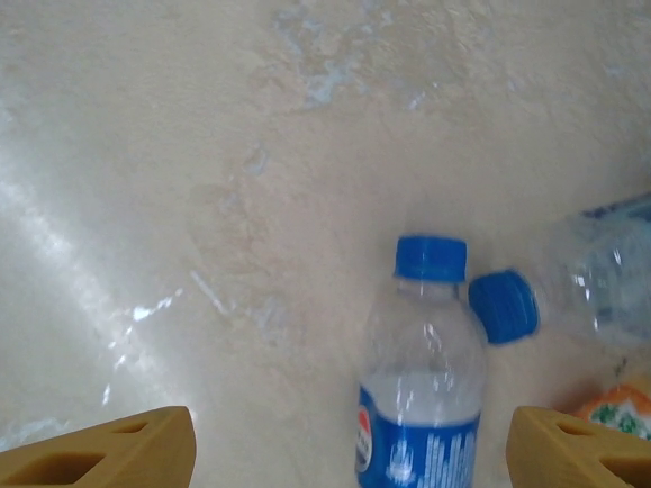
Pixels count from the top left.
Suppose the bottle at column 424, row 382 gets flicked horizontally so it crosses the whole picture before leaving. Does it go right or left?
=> left
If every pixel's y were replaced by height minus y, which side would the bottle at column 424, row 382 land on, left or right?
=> right
